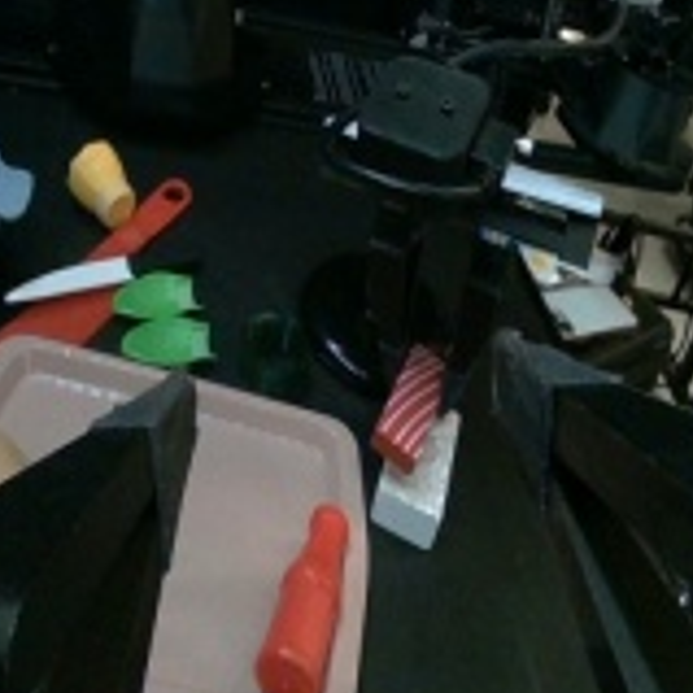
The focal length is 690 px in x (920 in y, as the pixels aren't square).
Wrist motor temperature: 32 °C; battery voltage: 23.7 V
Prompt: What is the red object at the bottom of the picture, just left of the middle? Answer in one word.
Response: Bottle

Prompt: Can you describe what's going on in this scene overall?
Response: Two dark gripper fingers reach over a black surface scattered with colourful, toy-like objects. A pale pinkish container sits at the lower left, and there are red, green, yellow and white items around it. Dark equipment and clutter fill the background.

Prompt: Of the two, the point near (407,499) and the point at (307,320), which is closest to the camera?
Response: The point near (407,499).

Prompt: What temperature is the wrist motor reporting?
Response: 32 °C

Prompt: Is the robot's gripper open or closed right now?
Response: Open

